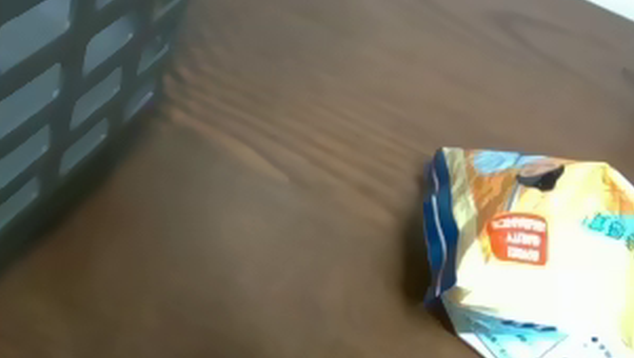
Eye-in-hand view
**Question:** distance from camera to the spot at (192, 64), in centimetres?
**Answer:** As far as I can tell, the spot at (192, 64) is 35.7 cm from the camera.

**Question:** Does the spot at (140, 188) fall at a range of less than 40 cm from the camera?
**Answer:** Yes.

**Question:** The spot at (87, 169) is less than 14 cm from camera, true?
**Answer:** No.

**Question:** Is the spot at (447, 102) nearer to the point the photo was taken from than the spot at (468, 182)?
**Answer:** No.

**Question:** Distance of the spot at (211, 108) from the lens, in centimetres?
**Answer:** The distance from the camera to the spot at (211, 108) is 33.8 cm.

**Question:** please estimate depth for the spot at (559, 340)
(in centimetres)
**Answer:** The depth at the spot at (559, 340) is 24.7 cm.

